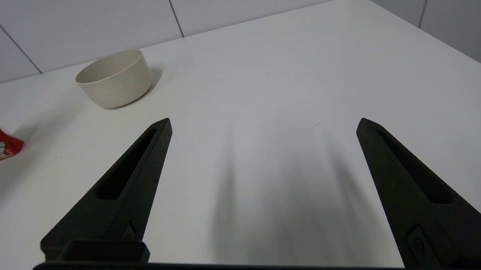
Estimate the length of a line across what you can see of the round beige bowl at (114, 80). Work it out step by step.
Physical span: about 10.2 cm
Opposite edges: (86, 93), (147, 66)
Span in the image = sqrt((147 - 86)^2 + (93 - 66)^2) = 67 px
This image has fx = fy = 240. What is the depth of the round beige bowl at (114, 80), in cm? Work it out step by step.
Distance from the camera = focal length * physical span / span in the image = 240 * 10.2 / 67 = 36.5 cm
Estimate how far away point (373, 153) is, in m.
0.117
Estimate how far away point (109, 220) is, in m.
0.073
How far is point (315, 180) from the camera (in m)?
0.229
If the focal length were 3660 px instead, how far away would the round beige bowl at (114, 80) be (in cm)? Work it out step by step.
Distance from the camera = focal length * physical span / span in the image = 3660 * 10.2 / 67 = 557.2 cm
